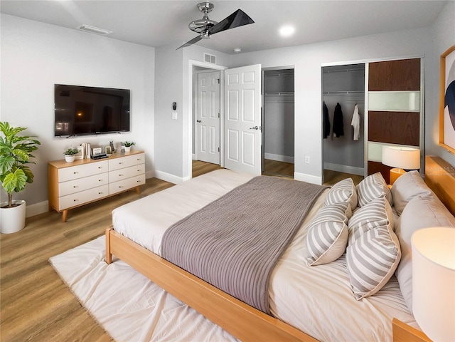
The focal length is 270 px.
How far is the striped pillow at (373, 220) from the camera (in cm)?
156.0
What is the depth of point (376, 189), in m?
2.088
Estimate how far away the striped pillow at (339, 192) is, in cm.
208.0
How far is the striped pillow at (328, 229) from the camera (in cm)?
146.2
